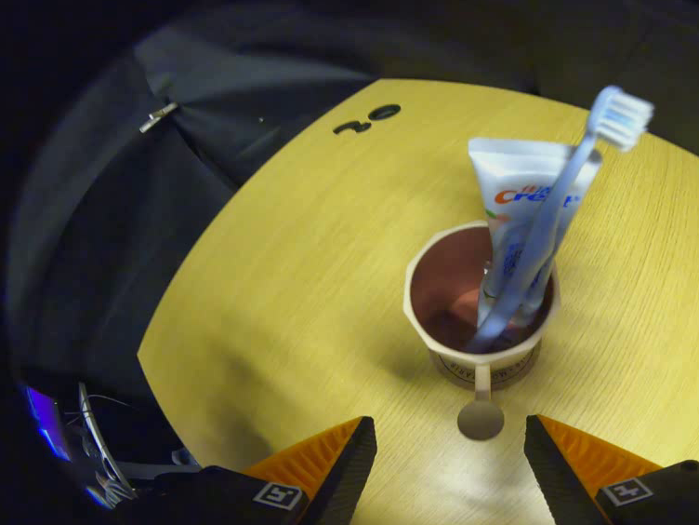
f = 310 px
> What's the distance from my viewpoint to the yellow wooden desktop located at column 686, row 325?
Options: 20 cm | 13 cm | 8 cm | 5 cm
13 cm
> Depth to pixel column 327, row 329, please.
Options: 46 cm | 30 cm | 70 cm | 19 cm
30 cm
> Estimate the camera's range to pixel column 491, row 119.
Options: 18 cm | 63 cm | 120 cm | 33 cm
33 cm
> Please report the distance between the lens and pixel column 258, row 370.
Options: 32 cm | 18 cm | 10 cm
32 cm
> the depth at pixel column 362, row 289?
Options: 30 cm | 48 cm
30 cm
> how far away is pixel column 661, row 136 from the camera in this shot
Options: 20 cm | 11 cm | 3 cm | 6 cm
20 cm
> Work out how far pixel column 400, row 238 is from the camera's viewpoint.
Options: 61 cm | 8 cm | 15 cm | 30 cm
30 cm
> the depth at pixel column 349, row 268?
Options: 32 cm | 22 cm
32 cm
